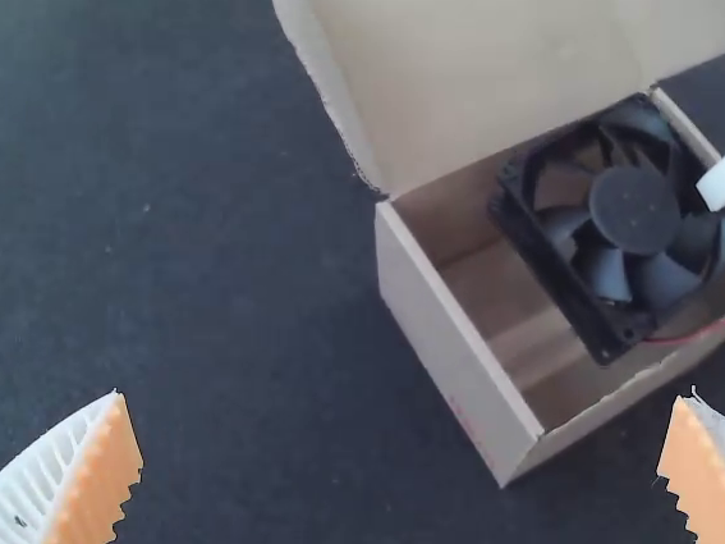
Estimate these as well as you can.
What's the depth of the fan seen at (629, 222) in this frame?
0.285 metres.
For this image, determine the depth of the box seen at (452, 343).
0.305 metres.
Tell me if the point at (368, 288) is beyond 0.7 metres from the camera.
No.
Find the depth of the point at (293, 223).
0.419 metres.
Pick the nearer of the point at (171, 1) and the point at (157, 449).
The point at (157, 449).
What's the distance to the point at (358, 366) from the camera position?
0.373 metres.
From where the camera stands, is the point at (407, 425) or the point at (155, 256) closer?
The point at (407, 425).
The box seen at (452, 343) from the fan seen at (629, 222), distance?
0.094 metres.
